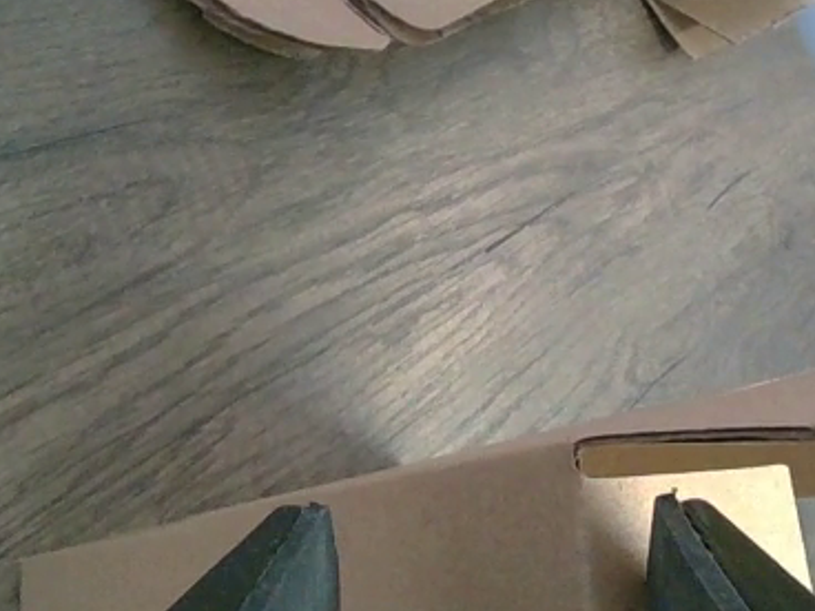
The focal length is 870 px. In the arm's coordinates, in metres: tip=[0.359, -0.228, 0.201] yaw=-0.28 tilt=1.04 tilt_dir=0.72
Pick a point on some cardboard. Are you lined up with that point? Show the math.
Cardboard: at (490, 561)
Spot straight below the gripper: (20, 569)
Gap right in the image: about 0.011 m
Gap up in the image: about -0.001 m
Image right, in the arm's axes = (cos(yaw), sin(yaw)) = (cos(-0.28), sin(-0.28)) = (0.961, -0.276)
Image up, in the arm's axes = (-sin(yaw), cos(yaw)) = (0.276, 0.961)
Move = gap right * image right + gap up * image up = 0.011 * (0.961, -0.276) + (-0.001) * (0.276, 0.961) = (0.010, -0.004) m
Goal = tip + move = (0.359, -0.228) + (0.010, -0.004) = (0.369, -0.232) m
Distance to move = sqrt(0.010^2 + (-0.004)^2) = 0.011 m
Lined up (within 0.02 m)? 0.011 < 0.02, so yes
